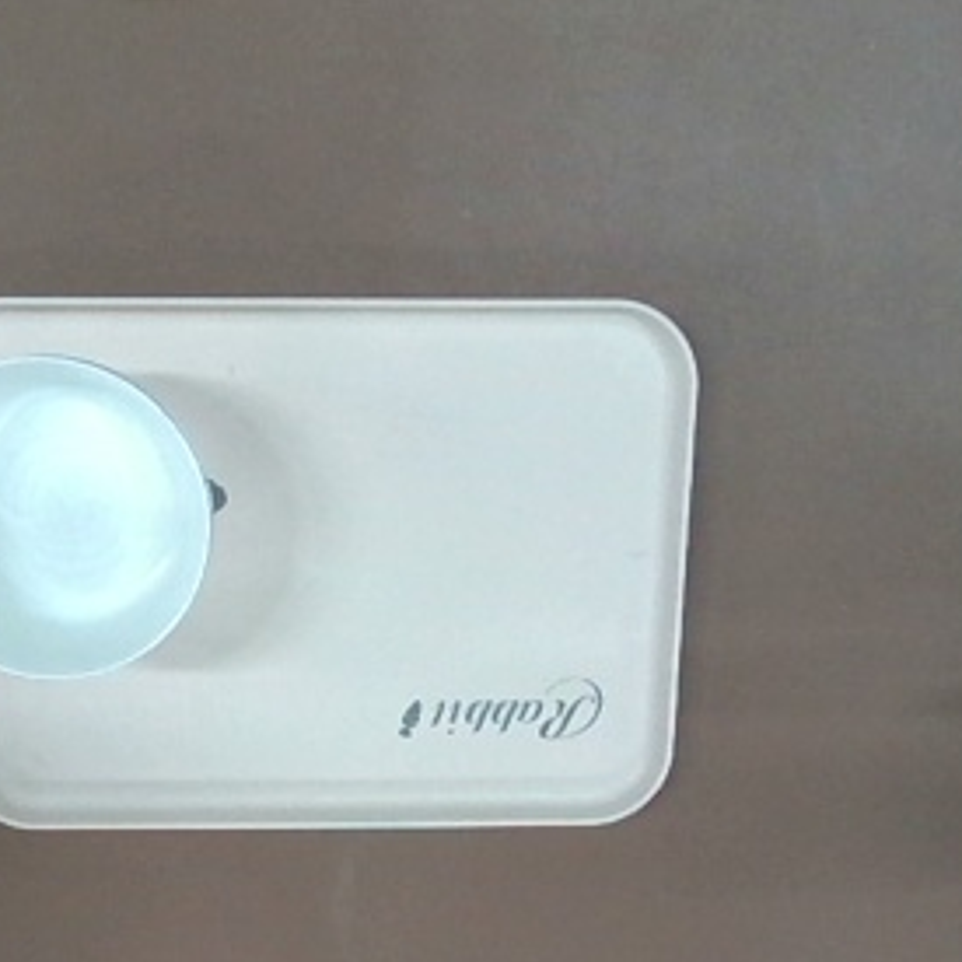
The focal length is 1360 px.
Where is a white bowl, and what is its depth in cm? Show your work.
Pixel: (43, 487)
Edge pixels: (47, 358), (47, 676)
Size in pixels = 676 - 358 = 318 px
Physical size ≈ 12.1 cm
Depth = focal length * physical size / size in pixels = 1360 * 12.1 / 318 = 51.7 cm
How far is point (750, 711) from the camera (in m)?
0.59
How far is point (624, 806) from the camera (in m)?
0.60
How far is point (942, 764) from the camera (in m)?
0.60
